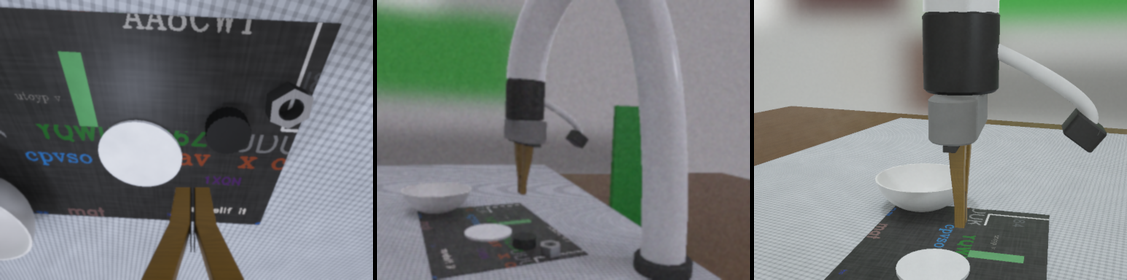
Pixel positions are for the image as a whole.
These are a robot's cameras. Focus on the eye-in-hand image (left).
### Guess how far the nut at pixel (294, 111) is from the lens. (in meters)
0.187 meters

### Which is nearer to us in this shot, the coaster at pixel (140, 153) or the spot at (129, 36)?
the spot at (129, 36)

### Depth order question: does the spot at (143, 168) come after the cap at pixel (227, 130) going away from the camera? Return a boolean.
true

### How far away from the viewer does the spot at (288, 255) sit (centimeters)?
35.0 centimeters

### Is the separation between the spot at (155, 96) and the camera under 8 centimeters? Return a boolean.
false

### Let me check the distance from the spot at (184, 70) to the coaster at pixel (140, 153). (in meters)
0.098 meters

